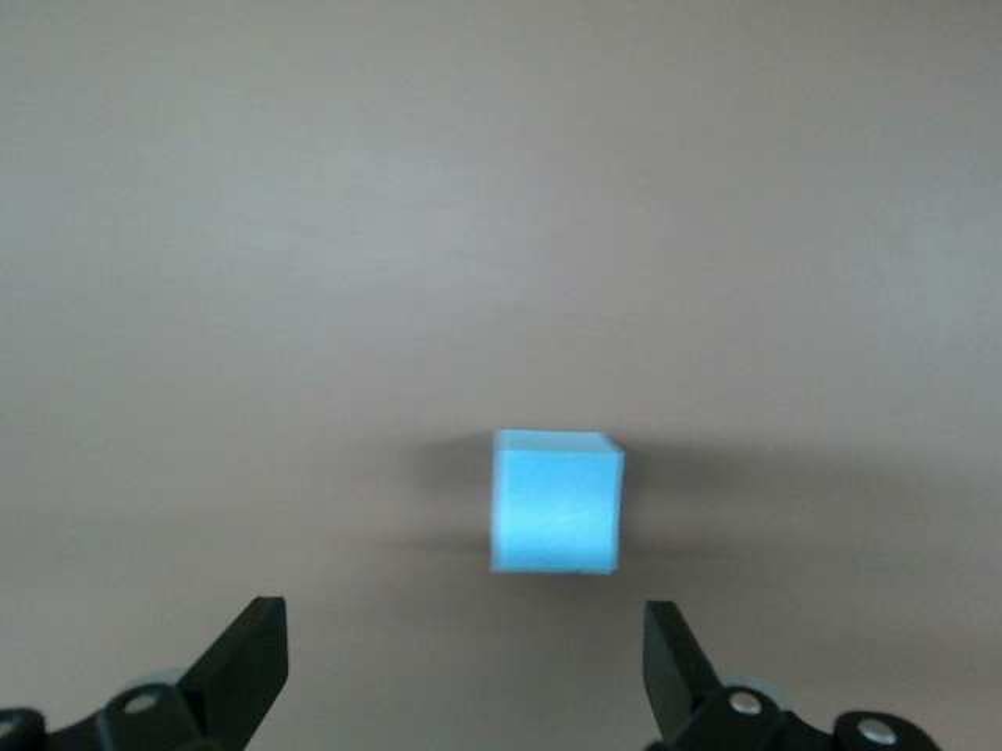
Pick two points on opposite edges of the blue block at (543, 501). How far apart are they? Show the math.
Actual size ≈ 6.1 cm
Endpoints: (492, 500), (621, 504)
Size in pixels = √((621 − 492)² + (504 − 500)²) = 129 px
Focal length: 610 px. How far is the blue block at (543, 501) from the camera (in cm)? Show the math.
Depth = focal length × actual size ÷ size in pixels = 610 × 6.1 ÷ 129 = 28.8 cm
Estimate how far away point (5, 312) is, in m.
0.340
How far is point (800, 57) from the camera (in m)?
0.327
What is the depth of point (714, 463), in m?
0.355
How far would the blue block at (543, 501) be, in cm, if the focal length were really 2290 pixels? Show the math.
Depth = focal length × actual size ÷ size in pixels = 2290 × 6.1 ÷ 129 = 108.3 cm
